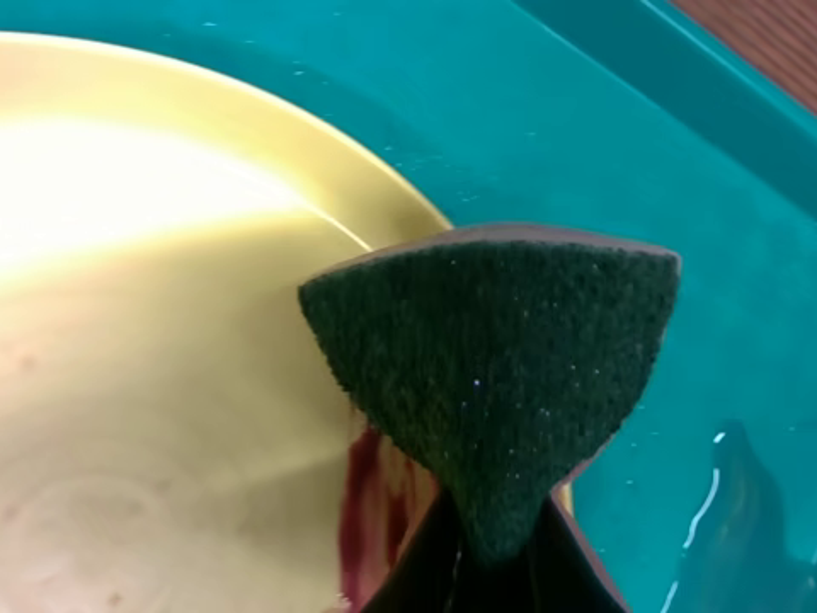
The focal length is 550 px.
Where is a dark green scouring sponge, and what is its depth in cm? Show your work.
Location: (487, 326)
Edges: (390, 435), (636, 244)
Apparent size = √((636 − 390)² + (435 − 244)²) = 311 px
True size ≈ 4.4 cm
Distance = focal length × true size / apparent size = 550 × 4.4 / 311 = 7.8 cm
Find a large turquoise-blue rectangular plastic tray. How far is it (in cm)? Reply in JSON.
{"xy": [559, 111], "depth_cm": 14.5}
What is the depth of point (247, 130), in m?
0.111
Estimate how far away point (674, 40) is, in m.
0.146
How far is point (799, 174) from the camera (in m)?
0.159
